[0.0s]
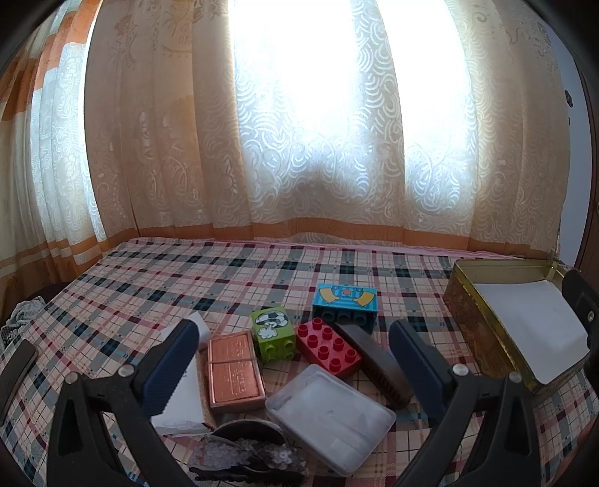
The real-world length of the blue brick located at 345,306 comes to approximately six centimetres.
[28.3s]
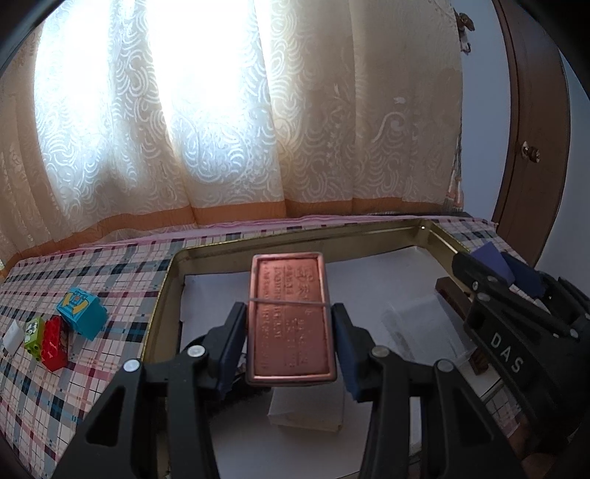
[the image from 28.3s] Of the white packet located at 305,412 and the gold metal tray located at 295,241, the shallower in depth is the white packet.
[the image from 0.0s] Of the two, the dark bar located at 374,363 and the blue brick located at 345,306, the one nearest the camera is the dark bar.
